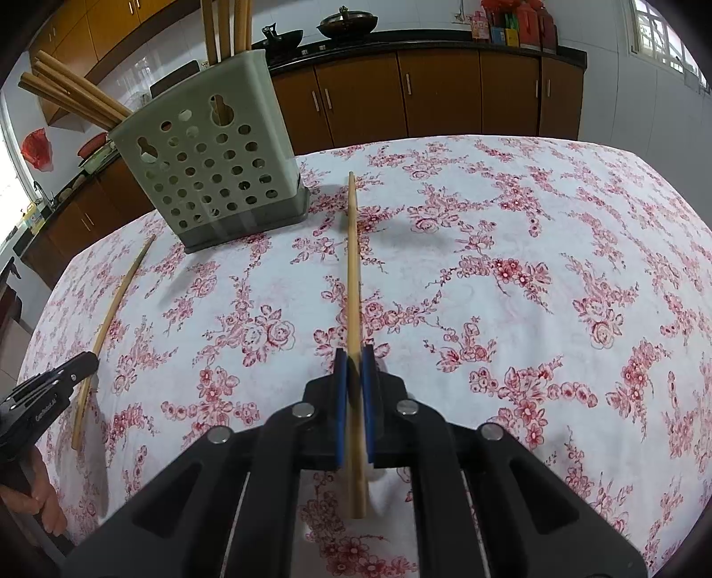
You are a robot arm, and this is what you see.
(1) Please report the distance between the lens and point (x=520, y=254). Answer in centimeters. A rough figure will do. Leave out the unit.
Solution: 15
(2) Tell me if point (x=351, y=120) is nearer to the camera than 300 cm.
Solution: Yes.
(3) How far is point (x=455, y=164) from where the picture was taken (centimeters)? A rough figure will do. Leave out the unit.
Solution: 24
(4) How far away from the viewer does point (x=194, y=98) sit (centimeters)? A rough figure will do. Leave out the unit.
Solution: 12
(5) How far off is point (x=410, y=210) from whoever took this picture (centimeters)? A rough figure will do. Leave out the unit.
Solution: 20
